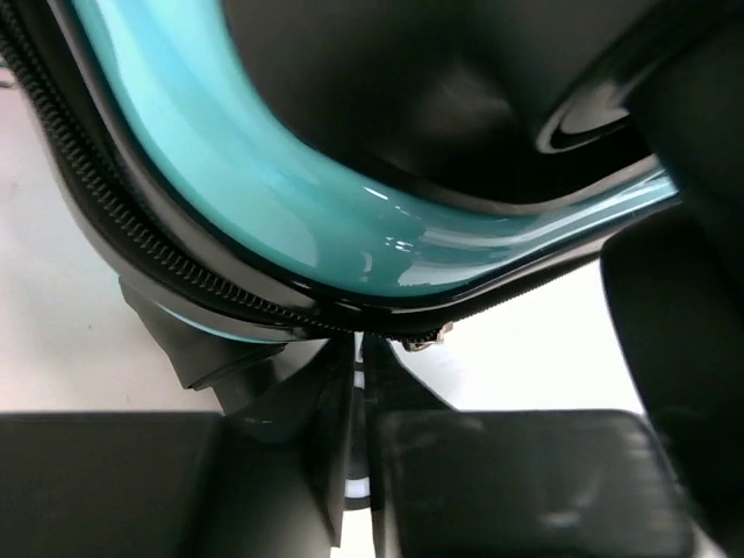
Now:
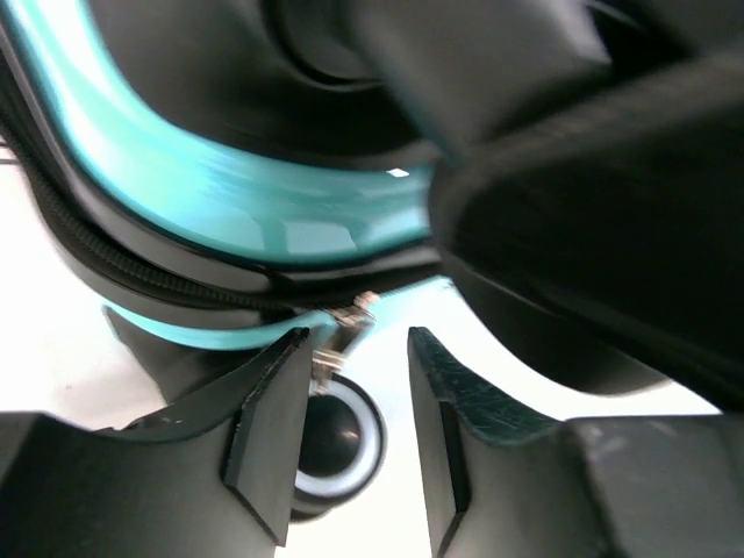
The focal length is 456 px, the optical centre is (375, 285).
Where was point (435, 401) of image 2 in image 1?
on the gripper
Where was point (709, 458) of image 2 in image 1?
on the gripper
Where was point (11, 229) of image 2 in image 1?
[24, 140]
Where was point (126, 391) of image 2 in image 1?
[154, 339]
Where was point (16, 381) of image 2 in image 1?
[37, 319]
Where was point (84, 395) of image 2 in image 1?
[110, 340]
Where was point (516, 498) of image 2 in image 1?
on the gripper
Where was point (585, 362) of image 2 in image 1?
on the gripper
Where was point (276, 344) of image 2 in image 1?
on the gripper
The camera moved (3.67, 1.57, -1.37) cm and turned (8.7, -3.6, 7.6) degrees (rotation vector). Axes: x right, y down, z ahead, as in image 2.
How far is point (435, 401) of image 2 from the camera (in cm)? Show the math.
Same point in image 1: it moves with the camera, so can't triangulate
Depth ≈ 8.4 cm
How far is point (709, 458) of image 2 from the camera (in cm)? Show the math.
Same point in image 1: it moves with the camera, so can't triangulate
Depth ≈ 3.2 cm
